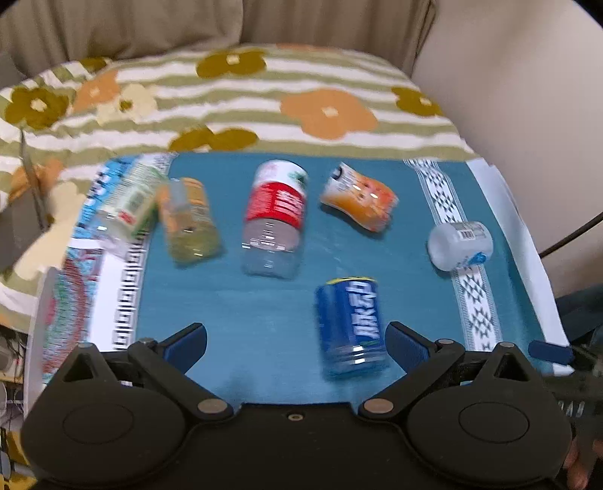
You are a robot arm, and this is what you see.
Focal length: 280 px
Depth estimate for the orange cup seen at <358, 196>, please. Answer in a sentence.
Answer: Along the camera's viewing axis, the orange cup seen at <358, 196> is 31.1 cm out.
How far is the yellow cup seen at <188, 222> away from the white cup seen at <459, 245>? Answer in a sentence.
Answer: The 3D distance between the yellow cup seen at <188, 222> and the white cup seen at <459, 245> comes to 30.1 cm.
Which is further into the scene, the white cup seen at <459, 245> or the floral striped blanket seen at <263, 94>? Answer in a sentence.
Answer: Comparing how far the white cup seen at <459, 245> and the floral striped blanket seen at <263, 94> are from the camera, the farther is the floral striped blanket.
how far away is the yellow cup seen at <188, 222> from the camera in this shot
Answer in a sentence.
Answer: The picture puts the yellow cup seen at <188, 222> at a depth of 26.3 cm.
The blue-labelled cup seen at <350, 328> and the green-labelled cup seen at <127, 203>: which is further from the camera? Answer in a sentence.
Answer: Depth comparison of the blue-labelled cup seen at <350, 328> and the green-labelled cup seen at <127, 203>: the farther is the green-labelled cup.
